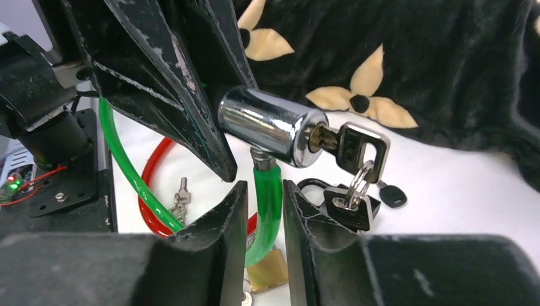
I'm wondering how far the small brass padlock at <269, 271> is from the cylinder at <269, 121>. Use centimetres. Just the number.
19.7

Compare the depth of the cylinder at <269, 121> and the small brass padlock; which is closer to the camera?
cylinder

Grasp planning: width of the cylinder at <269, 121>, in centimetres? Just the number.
2.0

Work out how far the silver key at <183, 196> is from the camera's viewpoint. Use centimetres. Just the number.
32.5

